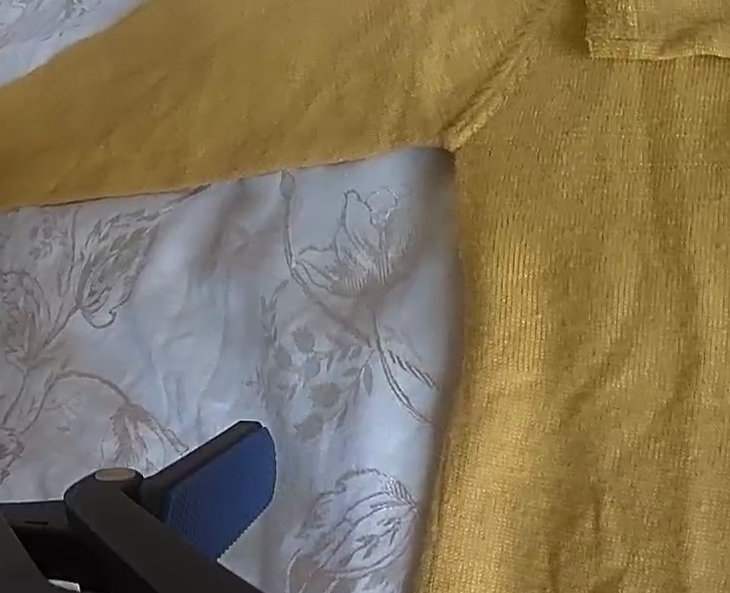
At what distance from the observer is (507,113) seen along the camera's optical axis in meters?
0.239

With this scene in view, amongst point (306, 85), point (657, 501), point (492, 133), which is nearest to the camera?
point (657, 501)

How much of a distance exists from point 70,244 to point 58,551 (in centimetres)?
28.4

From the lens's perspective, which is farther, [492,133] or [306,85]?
[306,85]

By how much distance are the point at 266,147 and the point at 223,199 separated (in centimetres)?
2.8

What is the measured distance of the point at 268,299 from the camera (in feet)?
0.895

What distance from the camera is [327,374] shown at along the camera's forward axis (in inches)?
9.79

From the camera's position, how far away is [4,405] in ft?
1.072

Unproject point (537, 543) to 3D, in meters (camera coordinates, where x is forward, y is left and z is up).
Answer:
(0.199, -0.047, -0.071)

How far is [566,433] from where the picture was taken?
0.203 metres

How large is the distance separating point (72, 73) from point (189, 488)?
13.79 inches

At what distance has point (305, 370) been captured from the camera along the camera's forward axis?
25.4 cm

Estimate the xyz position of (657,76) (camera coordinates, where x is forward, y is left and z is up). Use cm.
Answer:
(21.3, -9.1, 7.0)

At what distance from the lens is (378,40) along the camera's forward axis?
276mm

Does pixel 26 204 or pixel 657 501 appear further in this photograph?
pixel 26 204

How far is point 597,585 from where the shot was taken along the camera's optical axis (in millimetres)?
186

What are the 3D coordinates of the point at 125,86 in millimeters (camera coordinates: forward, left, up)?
(356, 126, 104)

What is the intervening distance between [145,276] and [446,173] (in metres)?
0.144

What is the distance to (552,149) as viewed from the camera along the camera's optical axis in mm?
227

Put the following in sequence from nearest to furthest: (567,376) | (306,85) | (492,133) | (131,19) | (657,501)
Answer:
(657,501)
(567,376)
(492,133)
(306,85)
(131,19)

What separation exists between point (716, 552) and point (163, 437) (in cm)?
20.8

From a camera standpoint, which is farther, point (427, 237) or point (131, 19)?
point (131, 19)

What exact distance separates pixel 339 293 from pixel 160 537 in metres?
0.178
